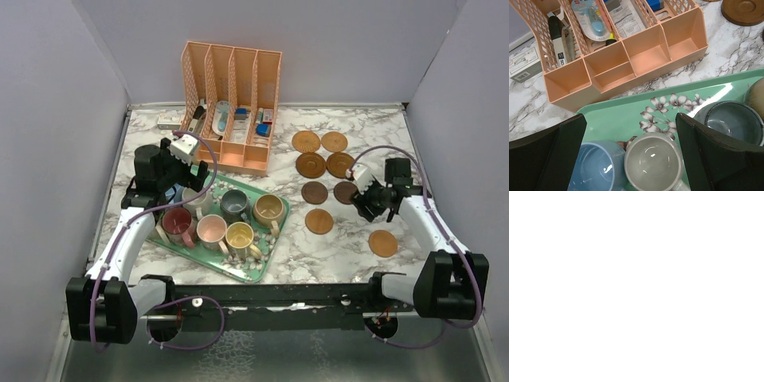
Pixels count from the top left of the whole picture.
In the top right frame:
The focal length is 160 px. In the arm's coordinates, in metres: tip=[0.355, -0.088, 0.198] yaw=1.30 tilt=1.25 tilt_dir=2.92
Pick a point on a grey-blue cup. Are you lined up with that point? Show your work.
Grey-blue cup: at (734, 120)
Going straight down, the gripper lands at: (643, 132)
Offset right in the picture ≈ 0.154 m
Offset up in the picture ≈ 0.023 m
Picture right, in the arm's axes = (cos(yaw), sin(yaw)) = (cos(1.30), sin(1.30)) = (0.267, 0.964)
Picture up, in the arm's axes = (-sin(yaw), cos(yaw)) = (-0.964, 0.267)
Move = offset right × picture right + offset up × picture up = 0.154 × (0.267, 0.964) + 0.023 × (-0.964, 0.267) = (0.019, 0.155) m
New position = tip + move = (0.355, -0.088) + (0.019, 0.155) = (0.374, 0.067) m
Length of the move = √(0.019² + 0.155²) = 0.156 m
Lined up (within 0.02 m)? 0.156 ≥ 0.02, so no
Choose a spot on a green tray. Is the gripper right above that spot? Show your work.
Green tray: at (613, 120)
Going straight down, the gripper lands at: (643, 132)
Offset right in the picture ≈ -0.072 m
Offset up in the picture ≈ 0.039 m
Picture right, in the arm's axes = (cos(yaw), sin(yaw)) = (cos(1.30), sin(1.30)) = (0.267, 0.964)
Picture up, in the arm's axes = (-sin(yaw), cos(yaw)) = (-0.964, 0.267)
Move = offset right × picture right + offset up × picture up = -0.072 × (0.267, 0.964) + 0.039 × (-0.964, 0.267) = (-0.057, -0.059) m
New position = tip + move = (0.355, -0.088) + (-0.057, -0.059) = (0.298, -0.147) m
Length of the move = √((-0.057)² + (-0.059)²) = 0.082 m
Lined up (within 0.02 m)? 0.082 ≥ 0.02, so no
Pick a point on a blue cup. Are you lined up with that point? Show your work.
Blue cup: at (594, 167)
Going straight down, the gripper lands at: (643, 132)
Offset right in the picture ≈ -0.106 m
Offset up in the picture ≈ -0.055 m
Picture right, in the arm's axes = (cos(yaw), sin(yaw)) = (cos(1.30), sin(1.30)) = (0.267, 0.964)
Picture up, in the arm's axes = (-sin(yaw), cos(yaw)) = (-0.964, 0.267)
Move = offset right × picture right + offset up × picture up = -0.106 × (0.267, 0.964) + (-0.055) × (-0.964, 0.267) = (0.025, -0.117) m
New position = tip + move = (0.355, -0.088) + (0.025, -0.117) = (0.380, -0.205) m
Length of the move = √(0.025² + (-0.117)²) = 0.120 m
Lined up (within 0.02 m)? 0.120 ≥ 0.02, so no
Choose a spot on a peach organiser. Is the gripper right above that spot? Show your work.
Peach organiser: at (640, 52)
Going straight down, the gripper lands at: (643, 132)
Offset right in the picture ≈ -0.007 m
Offset up in the picture ≈ 0.183 m
Picture right, in the arm's axes = (cos(yaw), sin(yaw)) = (cos(1.30), sin(1.30)) = (0.267, 0.964)
Picture up, in the arm's axes = (-sin(yaw), cos(yaw)) = (-0.964, 0.267)
Move = offset right × picture right + offset up × picture up = -0.007 × (0.267, 0.964) + 0.183 × (-0.964, 0.267) = (-0.178, 0.042) m
New position = tip + move = (0.355, -0.088) + (-0.178, 0.042) = (0.177, -0.046) m
Length of the move = √((-0.178)² + 0.042²) = 0.183 m
Lined up (within 0.02 m)? 0.183 ≥ 0.02, so no
